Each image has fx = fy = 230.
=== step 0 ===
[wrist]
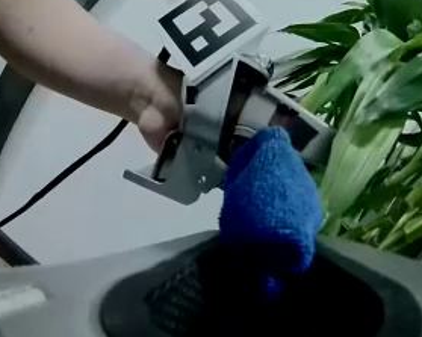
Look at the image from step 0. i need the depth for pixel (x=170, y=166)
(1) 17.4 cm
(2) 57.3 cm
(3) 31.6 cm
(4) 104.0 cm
1
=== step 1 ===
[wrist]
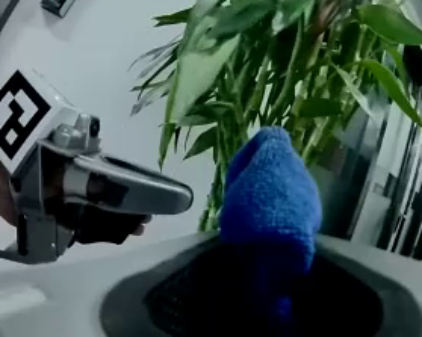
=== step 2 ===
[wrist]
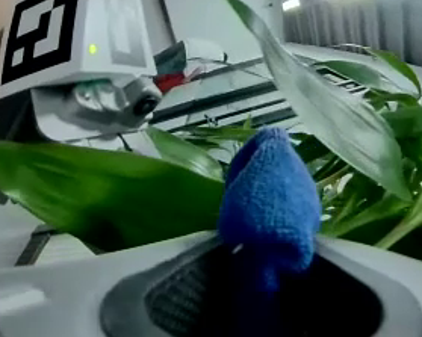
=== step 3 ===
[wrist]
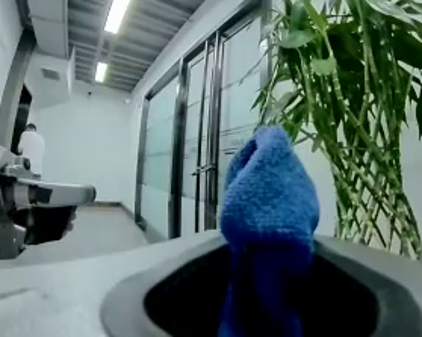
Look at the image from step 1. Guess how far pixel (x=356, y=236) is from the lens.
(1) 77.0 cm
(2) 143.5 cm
2
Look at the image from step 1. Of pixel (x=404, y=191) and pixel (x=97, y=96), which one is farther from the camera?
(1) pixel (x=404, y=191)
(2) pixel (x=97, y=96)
1
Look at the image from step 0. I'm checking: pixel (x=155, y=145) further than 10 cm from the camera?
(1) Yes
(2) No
1
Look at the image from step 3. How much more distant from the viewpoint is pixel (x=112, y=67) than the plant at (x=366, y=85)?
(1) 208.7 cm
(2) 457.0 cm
2
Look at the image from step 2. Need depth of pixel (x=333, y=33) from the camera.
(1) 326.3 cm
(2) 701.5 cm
1
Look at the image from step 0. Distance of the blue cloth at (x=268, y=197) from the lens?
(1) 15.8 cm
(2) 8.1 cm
2
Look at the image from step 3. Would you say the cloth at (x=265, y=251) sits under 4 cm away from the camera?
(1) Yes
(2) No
2
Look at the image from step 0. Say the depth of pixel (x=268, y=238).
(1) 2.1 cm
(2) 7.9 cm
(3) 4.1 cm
2
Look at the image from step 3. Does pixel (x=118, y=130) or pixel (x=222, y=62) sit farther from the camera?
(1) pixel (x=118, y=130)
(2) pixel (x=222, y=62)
1
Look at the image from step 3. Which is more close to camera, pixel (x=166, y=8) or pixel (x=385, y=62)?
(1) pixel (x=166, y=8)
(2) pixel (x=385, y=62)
2
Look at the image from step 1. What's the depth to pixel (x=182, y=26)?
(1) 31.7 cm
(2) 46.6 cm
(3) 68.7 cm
3
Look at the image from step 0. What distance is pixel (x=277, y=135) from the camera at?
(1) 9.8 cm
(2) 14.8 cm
1
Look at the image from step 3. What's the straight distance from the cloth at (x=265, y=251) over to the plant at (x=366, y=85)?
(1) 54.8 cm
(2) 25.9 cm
1
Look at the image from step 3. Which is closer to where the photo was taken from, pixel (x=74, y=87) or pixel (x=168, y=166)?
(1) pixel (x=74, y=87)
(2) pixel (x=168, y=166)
2
